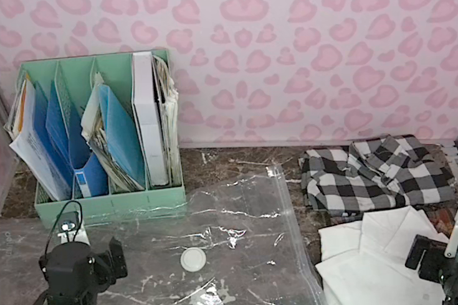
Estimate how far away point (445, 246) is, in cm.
79.3
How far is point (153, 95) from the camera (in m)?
0.965
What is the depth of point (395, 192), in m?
1.094
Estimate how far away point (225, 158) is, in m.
1.212
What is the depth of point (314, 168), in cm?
114.4
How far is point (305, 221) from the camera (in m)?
1.079
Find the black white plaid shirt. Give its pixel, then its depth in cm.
(410, 167), 114.8 cm
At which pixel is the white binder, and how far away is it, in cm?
(145, 93), 96.5 cm
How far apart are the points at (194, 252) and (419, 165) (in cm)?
58.8
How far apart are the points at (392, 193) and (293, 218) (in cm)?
24.6
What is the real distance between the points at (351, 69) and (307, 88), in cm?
11.1
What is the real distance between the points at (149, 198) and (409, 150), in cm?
66.5
